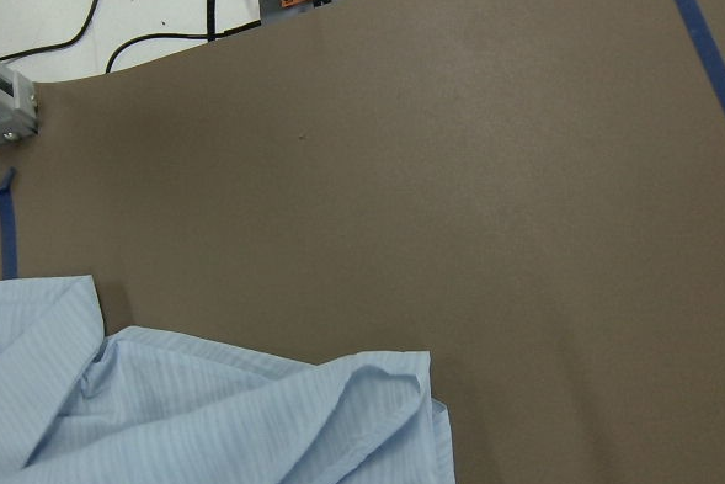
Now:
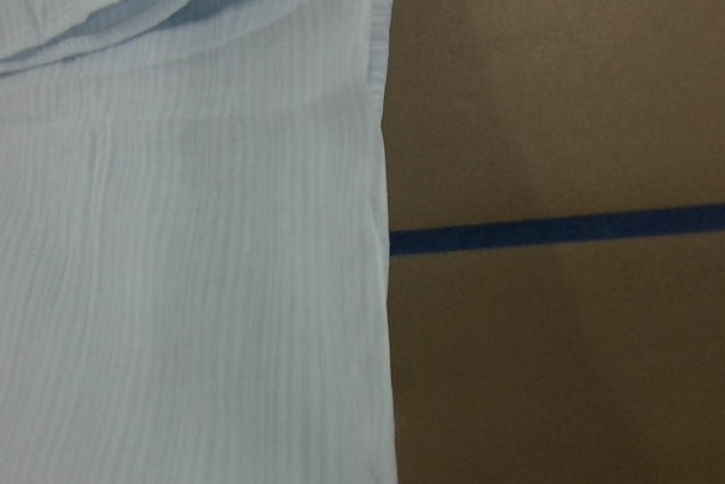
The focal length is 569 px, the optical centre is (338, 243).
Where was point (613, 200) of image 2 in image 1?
out of view
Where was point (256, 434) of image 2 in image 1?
out of view
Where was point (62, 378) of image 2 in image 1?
out of view
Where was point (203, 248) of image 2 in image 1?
out of view
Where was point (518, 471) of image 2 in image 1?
out of view
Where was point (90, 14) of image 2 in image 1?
out of view
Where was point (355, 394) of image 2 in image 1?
out of view
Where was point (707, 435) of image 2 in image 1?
out of view
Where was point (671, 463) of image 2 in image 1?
out of view
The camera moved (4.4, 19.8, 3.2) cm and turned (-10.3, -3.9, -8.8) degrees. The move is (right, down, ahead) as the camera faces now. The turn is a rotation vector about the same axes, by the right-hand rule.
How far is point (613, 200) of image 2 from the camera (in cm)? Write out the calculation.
Match in image 1: out of view, so can't triangulate
Depth ≈ 20.9 cm
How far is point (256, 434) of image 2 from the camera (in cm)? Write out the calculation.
Match in image 1: out of view, so can't triangulate
Depth ≈ 21.1 cm
